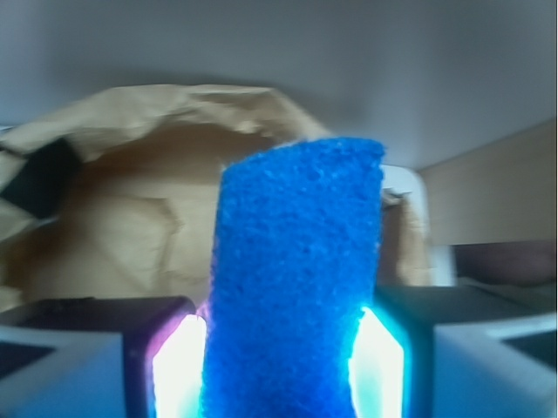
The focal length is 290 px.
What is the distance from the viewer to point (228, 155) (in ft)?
0.72

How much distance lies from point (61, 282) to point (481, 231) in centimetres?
31.6

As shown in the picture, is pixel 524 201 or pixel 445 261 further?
pixel 445 261

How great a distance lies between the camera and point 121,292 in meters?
0.20

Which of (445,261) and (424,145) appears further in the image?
(445,261)

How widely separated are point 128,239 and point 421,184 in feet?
0.89

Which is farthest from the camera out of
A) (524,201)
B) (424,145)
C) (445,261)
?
(445,261)

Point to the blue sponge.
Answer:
[296, 279]

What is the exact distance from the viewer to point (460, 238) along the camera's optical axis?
9.28 inches

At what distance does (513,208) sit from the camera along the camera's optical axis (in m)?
0.19

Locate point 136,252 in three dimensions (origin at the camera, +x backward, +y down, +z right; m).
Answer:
(-0.210, 0.029, -0.095)

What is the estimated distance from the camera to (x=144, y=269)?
0.691ft

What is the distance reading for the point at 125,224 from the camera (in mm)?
211

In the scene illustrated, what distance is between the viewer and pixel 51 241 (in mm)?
194

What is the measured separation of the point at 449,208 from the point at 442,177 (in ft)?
0.10

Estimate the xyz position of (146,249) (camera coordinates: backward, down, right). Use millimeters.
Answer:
(-213, 27, -88)

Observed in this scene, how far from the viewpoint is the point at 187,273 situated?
220mm

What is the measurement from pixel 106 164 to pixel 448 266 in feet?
1.08
